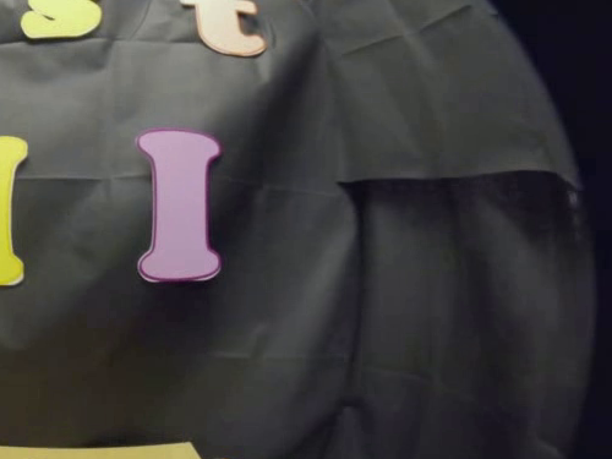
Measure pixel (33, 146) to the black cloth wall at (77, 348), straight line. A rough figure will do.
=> About 0.46 m apart.
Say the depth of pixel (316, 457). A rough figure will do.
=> I'd estimate 0.86 m.
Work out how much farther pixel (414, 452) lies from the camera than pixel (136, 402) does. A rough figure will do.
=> I'd say 0.14 m.
